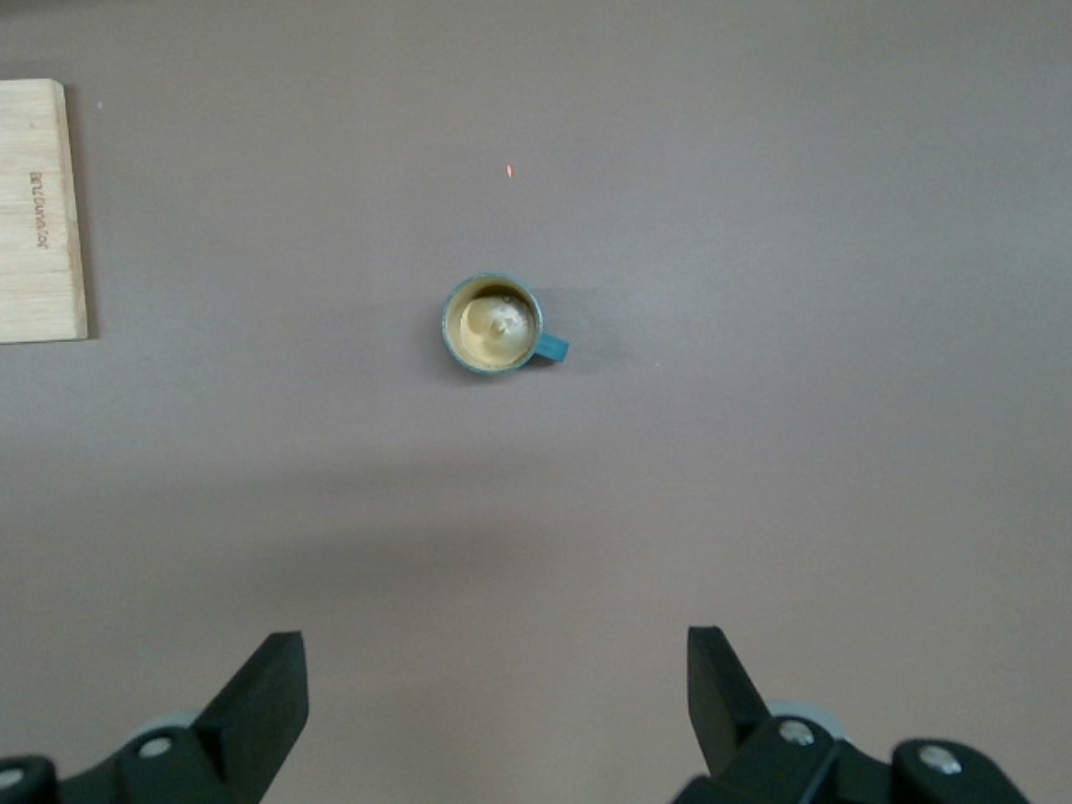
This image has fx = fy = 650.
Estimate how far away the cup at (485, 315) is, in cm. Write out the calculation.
Real size ~ 9.3 cm
Edge pixels: (462, 282), (521, 365)
Apparent size = sqrt((521 - 462)**2 + (365 - 282)**2) = 102 px
Depth = focal length * real size / apparent size = 650 * 9.3 / 102 = 59.3 cm
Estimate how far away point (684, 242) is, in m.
0.623
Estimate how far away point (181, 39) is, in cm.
61.1
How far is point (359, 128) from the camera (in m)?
0.616
